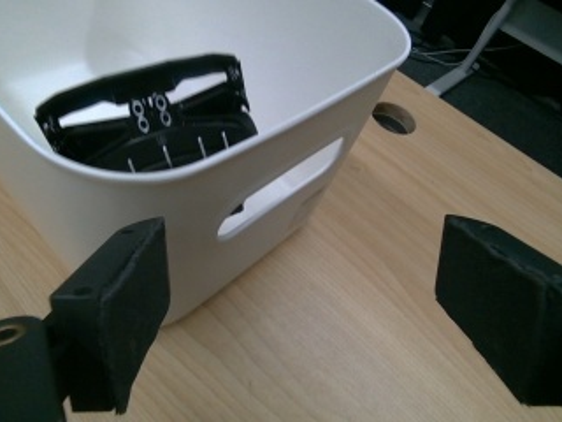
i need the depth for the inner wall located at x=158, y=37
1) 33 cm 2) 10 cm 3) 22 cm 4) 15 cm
1
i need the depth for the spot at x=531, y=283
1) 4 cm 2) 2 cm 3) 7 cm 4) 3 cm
3
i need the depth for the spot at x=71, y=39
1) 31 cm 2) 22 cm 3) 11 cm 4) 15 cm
1
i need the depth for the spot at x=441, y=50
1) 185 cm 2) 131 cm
1
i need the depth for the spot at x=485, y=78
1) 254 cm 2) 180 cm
2
